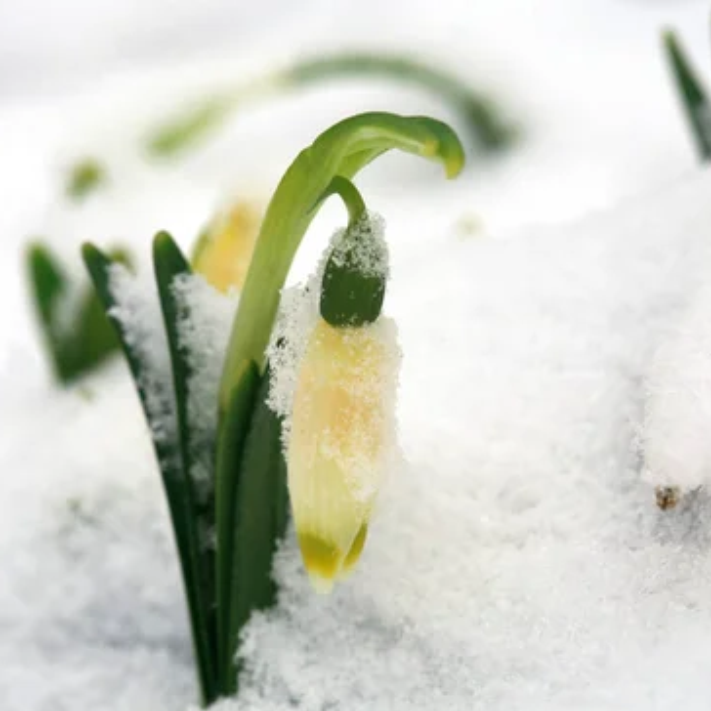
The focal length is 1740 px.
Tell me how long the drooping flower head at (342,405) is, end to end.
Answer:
about 4.6 cm
